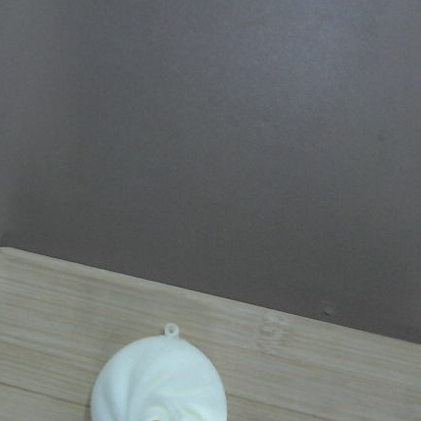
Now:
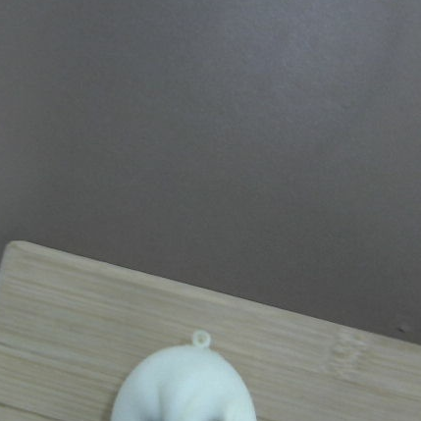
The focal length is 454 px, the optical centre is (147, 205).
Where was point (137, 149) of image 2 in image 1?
[101, 168]
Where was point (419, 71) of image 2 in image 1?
[336, 93]
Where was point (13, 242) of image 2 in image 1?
out of view
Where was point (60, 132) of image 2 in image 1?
[37, 156]
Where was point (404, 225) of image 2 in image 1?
[326, 224]
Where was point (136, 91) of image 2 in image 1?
[99, 120]
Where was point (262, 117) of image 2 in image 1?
[204, 137]
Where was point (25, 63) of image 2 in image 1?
[7, 99]
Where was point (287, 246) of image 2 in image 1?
[227, 245]
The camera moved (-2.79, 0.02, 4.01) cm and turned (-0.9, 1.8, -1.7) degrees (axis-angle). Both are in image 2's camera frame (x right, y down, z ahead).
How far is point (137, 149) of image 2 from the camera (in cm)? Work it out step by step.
Same point in image 1: (101, 168)
Lens distortion: small
With the camera's turn undone = (101, 168) rotated by (0.9, -1.8, 1.7) degrees = (88, 159)
Disparity in x = 88 - 137 = -49 px
Pixels from centre = 88 - 147 = -59 px
Depth = (focal length * move right - pixels from centre * move ahead) / disparity = (454 * (-2.79) - (-59) * 4.01) / (-49) = (-1266.66 - (-236.59)) / (-49) = -1030.07 / (-49) = 21.0 cm
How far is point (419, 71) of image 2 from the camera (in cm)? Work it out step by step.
Same point in image 1: (336, 93)
Lens distortion: small
With the camera's turn undone = (336, 93) rotated by (0.9, -1.8, 1.7) degrees = (323, 92)
Disparity in x = 323 - 419 = -96 px
Pixels from centre = 323 - 147 = 176 px
Depth = (focal length * move right - pixels from centre * move ahead) / disparity = (454 * (-2.79) - 176 * 4.01) / (-96) = (-1266.66 - 705.76) / (-96) = -1972.42 / (-96) = 20.5 cm
